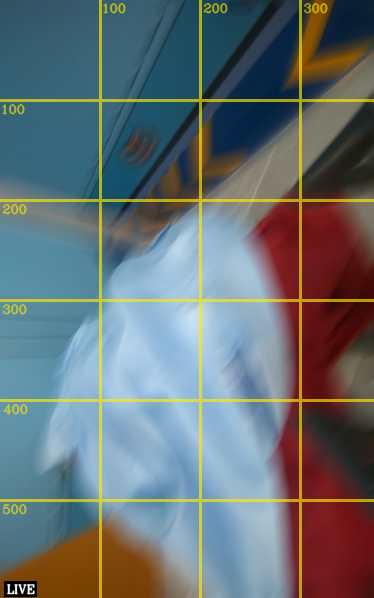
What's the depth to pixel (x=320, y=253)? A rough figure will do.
0.17 m.
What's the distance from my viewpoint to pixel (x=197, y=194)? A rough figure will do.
About 0.44 m from the camera.
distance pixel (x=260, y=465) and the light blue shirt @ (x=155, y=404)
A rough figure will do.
The distance is about 0.08 m.
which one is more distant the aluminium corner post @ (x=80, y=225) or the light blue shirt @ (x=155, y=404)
My answer is the aluminium corner post.
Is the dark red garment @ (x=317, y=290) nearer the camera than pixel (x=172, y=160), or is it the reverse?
The dark red garment @ (x=317, y=290) is closest.
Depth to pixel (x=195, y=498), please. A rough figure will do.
It's about 0.12 m away.
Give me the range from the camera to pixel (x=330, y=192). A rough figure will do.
I'd say 0.09 m.
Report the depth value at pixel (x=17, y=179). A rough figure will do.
Approximately 0.37 m.
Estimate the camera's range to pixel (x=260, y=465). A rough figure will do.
Somewhere near 0.11 m.
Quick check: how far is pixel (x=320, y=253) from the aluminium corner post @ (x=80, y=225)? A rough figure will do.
Around 0.46 m, point to point.
